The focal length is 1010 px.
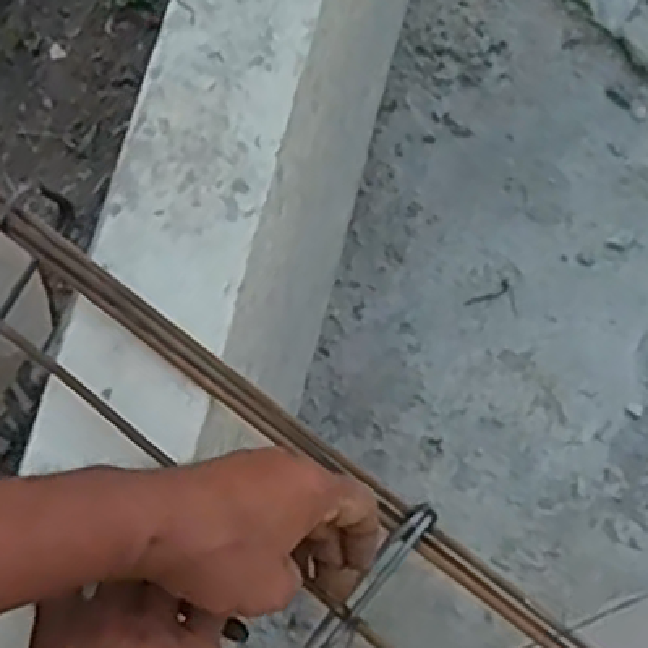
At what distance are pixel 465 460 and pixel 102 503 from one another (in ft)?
2.014

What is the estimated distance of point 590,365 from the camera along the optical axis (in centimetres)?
100.9

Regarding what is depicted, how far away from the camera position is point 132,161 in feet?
2.027

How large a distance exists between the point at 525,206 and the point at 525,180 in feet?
0.096

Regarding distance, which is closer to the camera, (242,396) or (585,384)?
(242,396)

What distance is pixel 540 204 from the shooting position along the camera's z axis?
105.5cm

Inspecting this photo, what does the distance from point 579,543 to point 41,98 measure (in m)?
0.649

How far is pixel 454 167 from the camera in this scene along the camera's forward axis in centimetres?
106.4

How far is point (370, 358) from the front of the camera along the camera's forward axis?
1.016 m

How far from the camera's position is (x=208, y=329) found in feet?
1.948

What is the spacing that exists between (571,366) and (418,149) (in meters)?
0.277

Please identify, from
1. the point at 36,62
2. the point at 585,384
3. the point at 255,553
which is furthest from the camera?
the point at 585,384

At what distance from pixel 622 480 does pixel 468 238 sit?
0.942 ft

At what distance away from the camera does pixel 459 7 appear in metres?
1.106

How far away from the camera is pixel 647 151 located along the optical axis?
1068mm

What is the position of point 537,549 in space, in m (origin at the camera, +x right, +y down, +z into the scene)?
(0.205, 0.217, 0.968)

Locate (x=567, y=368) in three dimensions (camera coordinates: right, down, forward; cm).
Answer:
(24.5, 4.5, 101.0)

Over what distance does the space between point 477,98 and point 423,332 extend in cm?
26.4

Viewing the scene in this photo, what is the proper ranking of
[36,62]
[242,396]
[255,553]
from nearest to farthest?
1. [255,553]
2. [242,396]
3. [36,62]

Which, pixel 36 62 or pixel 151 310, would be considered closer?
pixel 151 310

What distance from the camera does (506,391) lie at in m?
1.007

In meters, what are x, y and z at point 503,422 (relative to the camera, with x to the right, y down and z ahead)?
(0.178, 0.097, 0.997)

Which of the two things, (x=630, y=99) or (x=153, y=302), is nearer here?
(x=153, y=302)
